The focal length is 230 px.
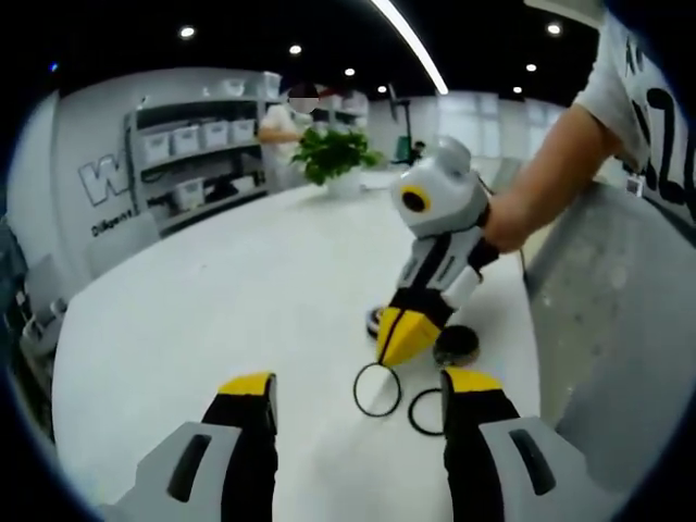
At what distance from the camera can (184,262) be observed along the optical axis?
47.2 centimetres

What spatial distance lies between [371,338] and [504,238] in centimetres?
16.8

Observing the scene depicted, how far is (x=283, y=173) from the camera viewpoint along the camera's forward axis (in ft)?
4.552

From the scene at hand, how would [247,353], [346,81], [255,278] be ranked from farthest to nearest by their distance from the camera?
[346,81]
[255,278]
[247,353]

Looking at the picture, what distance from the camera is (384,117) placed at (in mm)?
4563

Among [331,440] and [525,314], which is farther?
[525,314]

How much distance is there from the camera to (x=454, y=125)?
4119 mm

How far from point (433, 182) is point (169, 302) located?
17.33 inches

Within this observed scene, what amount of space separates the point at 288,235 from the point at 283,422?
0.464 metres

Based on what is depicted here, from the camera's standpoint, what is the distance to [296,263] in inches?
15.86

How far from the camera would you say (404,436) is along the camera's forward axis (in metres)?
0.133

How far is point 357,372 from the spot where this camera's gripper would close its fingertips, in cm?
8.5

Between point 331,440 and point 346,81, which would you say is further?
point 346,81

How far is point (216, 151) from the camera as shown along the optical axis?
1765mm

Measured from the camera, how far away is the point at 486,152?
4.013 meters

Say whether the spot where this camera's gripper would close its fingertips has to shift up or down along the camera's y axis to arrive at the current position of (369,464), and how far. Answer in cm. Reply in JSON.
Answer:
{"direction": "down", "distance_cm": 7.7}

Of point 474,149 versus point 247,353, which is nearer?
point 247,353

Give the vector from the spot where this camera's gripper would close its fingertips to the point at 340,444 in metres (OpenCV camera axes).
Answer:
(-0.013, 0.070, 0.016)

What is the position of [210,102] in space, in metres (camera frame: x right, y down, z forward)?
(-1.374, -1.567, 1.464)

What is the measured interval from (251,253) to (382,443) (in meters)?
0.445

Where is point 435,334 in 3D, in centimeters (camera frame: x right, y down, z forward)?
(6.1, 5.0, 16.1)

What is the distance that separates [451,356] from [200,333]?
29.4cm

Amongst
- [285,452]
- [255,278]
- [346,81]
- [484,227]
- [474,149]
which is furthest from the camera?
[474,149]

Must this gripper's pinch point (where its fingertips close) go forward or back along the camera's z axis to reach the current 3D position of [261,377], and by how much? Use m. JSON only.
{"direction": "back", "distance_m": 0.022}

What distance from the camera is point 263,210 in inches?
35.17

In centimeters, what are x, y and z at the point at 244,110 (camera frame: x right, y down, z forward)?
(-128.7, -182.7, 201.7)

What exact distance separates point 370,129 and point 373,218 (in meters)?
5.264
